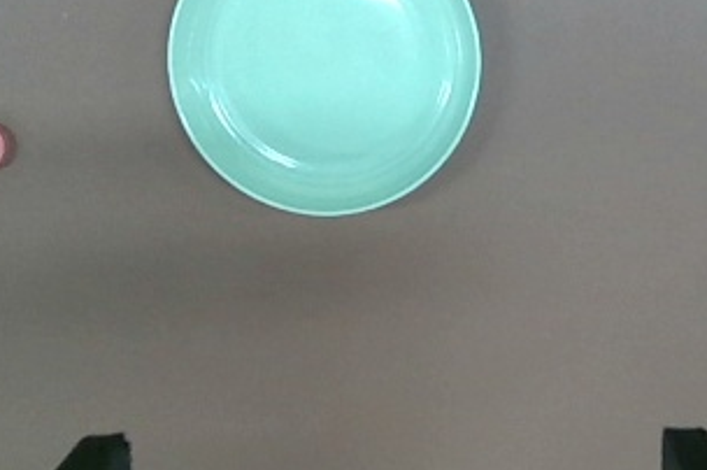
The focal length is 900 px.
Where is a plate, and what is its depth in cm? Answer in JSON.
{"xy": [324, 52], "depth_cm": 59.3}
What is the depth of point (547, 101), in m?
0.604
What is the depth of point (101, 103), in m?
0.598
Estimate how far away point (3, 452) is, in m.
0.631
